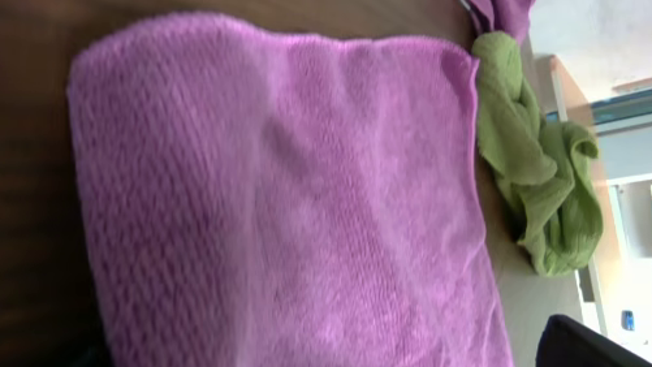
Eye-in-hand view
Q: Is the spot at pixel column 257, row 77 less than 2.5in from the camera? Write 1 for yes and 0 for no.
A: 0
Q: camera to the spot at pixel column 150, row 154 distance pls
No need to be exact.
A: Around 4in
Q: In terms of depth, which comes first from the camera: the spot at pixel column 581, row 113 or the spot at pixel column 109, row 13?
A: The spot at pixel column 109, row 13
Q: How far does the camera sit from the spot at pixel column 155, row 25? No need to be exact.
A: Around 4in
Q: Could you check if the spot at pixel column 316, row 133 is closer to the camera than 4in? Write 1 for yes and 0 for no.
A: 0
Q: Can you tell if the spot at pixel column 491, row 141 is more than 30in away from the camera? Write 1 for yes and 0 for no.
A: 0
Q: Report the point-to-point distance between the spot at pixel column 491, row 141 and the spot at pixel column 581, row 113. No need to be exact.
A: Around 50in
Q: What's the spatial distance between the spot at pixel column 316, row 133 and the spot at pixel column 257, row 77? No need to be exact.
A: Around 2in
